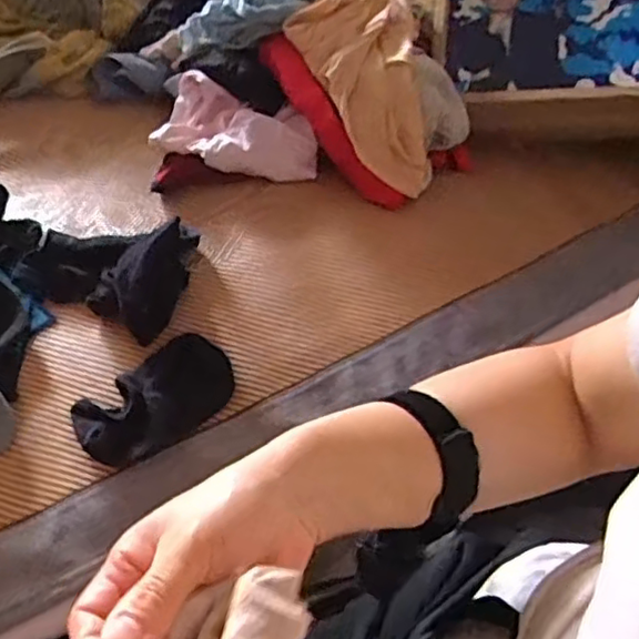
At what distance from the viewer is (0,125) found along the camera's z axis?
0.81m

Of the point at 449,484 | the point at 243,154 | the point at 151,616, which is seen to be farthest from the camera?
the point at 243,154

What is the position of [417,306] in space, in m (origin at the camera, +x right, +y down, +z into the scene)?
(0.092, -0.012, 0.701)

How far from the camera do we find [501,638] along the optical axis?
39.9 cm

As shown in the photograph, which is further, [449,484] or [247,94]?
[247,94]

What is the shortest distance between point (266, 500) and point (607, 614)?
153 millimetres

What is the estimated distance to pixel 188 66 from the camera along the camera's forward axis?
819mm

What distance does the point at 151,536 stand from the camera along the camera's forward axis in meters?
0.32

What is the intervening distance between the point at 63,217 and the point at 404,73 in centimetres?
39.1

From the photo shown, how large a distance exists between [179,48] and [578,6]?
51.8cm

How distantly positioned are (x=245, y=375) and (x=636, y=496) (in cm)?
35.9

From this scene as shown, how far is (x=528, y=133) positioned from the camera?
33.48 inches

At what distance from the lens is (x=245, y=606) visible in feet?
0.92

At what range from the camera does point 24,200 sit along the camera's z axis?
731mm

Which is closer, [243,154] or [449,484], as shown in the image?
[449,484]

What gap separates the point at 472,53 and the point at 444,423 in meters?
0.73

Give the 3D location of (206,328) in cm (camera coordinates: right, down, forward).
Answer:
(-10.6, 0.9, 63.5)

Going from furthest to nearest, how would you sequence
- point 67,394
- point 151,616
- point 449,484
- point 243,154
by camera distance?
point 243,154 → point 67,394 → point 449,484 → point 151,616

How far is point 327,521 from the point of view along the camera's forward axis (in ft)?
1.17

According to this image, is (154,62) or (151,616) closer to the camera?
(151,616)

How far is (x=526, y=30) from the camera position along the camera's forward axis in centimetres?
96.7

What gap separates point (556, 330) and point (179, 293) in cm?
36.6

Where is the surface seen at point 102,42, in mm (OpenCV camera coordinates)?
(-277, -349, 857)
